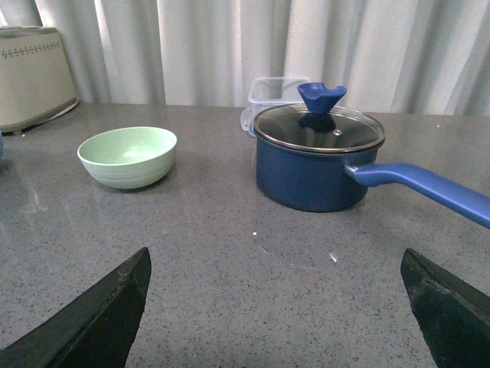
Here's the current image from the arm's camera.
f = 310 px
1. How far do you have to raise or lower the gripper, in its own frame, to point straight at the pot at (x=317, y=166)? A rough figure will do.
8 centimeters down
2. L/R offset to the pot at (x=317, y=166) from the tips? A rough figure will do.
7 centimeters right
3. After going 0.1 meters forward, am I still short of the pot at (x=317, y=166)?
yes
